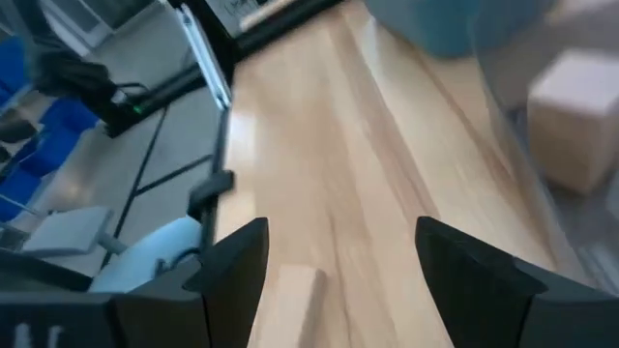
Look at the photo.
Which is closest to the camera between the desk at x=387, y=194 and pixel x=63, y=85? The desk at x=387, y=194.
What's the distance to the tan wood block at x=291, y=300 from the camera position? 19.4 cm.
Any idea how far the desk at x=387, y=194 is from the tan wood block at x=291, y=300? 9.5 cm.
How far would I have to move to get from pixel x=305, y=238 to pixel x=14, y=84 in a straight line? 319.6 cm.
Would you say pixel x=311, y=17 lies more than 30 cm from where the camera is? Yes.
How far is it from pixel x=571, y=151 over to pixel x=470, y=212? 5.9 cm.
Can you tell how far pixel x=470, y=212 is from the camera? 18.4 cm.
